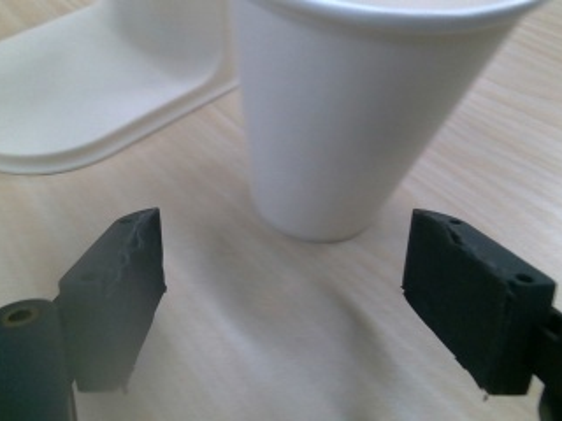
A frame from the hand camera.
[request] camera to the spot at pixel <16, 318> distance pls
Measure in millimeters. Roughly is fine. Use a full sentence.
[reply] Judging by eye, the spot at pixel <16, 318> is 58 mm from the camera.
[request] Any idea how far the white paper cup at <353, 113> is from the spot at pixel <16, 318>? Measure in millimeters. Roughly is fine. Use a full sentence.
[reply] The Euclidean distance from the white paper cup at <353, 113> to the spot at pixel <16, 318> measures 81 mm.
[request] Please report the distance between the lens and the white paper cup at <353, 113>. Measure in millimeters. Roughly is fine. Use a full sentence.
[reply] The camera sees the white paper cup at <353, 113> at a depth of 93 mm.
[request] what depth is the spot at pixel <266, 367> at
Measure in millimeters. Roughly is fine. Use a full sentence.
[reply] Relative to the camera, the spot at pixel <266, 367> sits at a depth of 116 mm.
